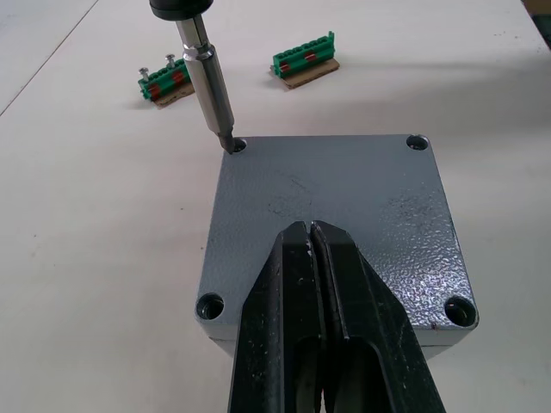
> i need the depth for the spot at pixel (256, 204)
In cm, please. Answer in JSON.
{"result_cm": 11.3}
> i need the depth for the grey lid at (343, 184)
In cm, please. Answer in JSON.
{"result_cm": 11.5}
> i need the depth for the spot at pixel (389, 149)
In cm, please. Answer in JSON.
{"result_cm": 12.3}
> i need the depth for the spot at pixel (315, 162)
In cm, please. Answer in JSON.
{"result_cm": 12.2}
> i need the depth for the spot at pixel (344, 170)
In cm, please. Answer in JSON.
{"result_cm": 11.9}
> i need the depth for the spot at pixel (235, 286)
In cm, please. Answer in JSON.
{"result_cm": 9.6}
